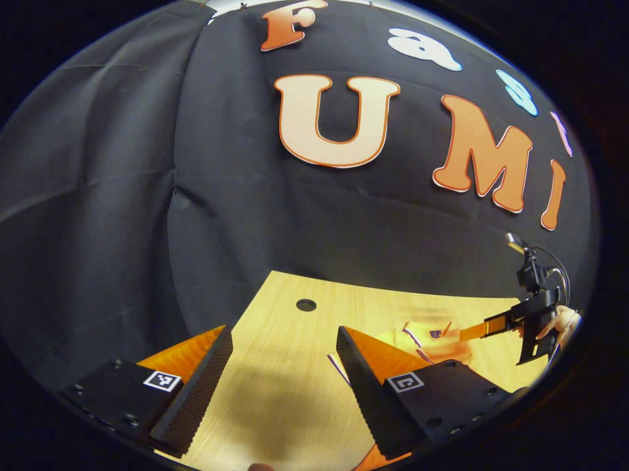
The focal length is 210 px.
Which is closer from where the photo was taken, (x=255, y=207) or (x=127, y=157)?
(x=127, y=157)

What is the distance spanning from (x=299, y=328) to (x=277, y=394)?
0.651ft

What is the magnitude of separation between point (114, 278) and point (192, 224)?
11.10 inches

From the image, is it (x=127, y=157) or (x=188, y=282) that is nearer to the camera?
(x=127, y=157)

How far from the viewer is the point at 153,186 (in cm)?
40.6

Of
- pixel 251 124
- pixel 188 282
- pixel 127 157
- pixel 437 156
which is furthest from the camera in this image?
pixel 188 282

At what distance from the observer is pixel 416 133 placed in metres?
0.421

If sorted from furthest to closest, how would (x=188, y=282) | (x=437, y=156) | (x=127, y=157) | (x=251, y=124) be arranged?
(x=188, y=282)
(x=251, y=124)
(x=437, y=156)
(x=127, y=157)

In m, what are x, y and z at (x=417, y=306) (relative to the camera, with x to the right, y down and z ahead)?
(0.324, 0.241, 0.559)

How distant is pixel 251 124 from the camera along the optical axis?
1.603ft

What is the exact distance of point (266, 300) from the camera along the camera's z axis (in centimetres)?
52.2

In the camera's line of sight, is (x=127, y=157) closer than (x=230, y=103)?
Yes

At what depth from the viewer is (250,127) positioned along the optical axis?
1.611 feet

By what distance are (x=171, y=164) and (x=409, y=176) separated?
0.632 meters

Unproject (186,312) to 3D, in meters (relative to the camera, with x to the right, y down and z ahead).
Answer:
(-0.430, 0.302, 0.574)

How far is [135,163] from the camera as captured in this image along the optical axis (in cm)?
33.2

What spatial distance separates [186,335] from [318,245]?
0.613m

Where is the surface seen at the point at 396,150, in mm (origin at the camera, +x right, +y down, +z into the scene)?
(212, -238, 458)

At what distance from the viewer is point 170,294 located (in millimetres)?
514

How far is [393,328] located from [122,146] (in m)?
0.834

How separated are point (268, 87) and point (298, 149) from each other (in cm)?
25.0

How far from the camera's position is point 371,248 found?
59.4 cm

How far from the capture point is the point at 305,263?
645mm
